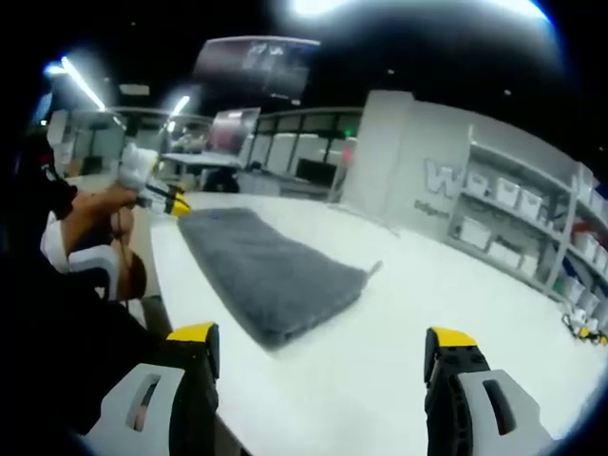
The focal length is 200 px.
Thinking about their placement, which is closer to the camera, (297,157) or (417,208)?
(417,208)

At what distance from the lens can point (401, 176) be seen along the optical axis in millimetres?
2618

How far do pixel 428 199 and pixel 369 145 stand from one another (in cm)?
115.1

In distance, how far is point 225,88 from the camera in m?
0.653

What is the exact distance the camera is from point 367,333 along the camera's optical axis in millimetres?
215

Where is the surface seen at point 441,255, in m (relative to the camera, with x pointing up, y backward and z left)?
(-0.076, -0.716, -0.508)

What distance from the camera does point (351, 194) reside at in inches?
115.60

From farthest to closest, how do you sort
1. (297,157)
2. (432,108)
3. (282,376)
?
1. (297,157)
2. (432,108)
3. (282,376)

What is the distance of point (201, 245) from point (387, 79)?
332.0cm

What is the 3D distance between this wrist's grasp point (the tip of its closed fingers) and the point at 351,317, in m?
0.127

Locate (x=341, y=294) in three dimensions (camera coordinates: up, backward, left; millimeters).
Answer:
(-68, -228, -28)

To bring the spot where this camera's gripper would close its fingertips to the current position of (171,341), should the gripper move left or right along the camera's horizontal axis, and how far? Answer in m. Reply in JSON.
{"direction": "left", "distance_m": 0.083}

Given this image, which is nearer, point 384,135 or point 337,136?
point 384,135

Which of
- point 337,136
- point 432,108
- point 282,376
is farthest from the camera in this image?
point 337,136

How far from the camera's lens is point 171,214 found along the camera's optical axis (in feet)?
1.118

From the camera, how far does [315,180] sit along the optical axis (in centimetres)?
330.1

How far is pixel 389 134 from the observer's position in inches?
97.38

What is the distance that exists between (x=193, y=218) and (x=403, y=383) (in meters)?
0.434

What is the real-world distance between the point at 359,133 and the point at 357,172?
2.049 ft

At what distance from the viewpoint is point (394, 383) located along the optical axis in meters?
0.146

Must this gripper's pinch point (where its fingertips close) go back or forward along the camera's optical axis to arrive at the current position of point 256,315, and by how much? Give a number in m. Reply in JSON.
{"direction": "forward", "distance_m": 0.042}

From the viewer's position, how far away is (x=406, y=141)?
8.169 feet

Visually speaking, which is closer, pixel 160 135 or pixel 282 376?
pixel 282 376

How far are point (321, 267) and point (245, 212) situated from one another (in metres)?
0.250

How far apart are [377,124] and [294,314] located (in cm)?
306.4

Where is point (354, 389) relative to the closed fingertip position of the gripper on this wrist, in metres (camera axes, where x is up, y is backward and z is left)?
(-0.077, -0.010, -0.022)

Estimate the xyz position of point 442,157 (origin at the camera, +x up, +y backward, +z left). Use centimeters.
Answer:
(108.9, -223.9, -171.5)
